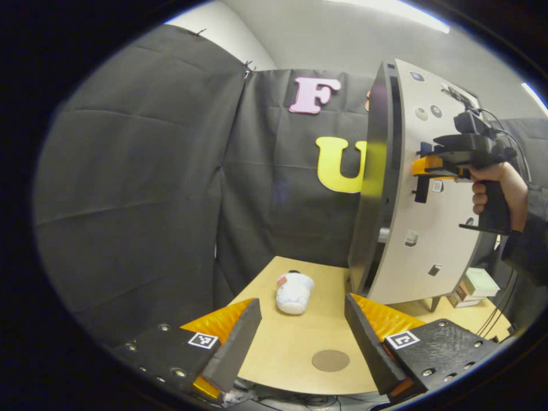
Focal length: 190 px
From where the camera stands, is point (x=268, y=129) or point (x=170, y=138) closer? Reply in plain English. point (x=170, y=138)
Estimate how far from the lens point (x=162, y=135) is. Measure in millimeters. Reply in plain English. About 634 mm from the camera.
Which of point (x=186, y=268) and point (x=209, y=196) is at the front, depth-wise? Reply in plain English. Point (x=186, y=268) sits closer.
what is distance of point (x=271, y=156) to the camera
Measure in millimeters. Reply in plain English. About 991 mm from the camera.
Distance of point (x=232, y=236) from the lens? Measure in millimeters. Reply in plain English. The camera is 1099 mm from point (x=232, y=236).
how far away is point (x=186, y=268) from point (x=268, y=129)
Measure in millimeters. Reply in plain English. About 987 mm.
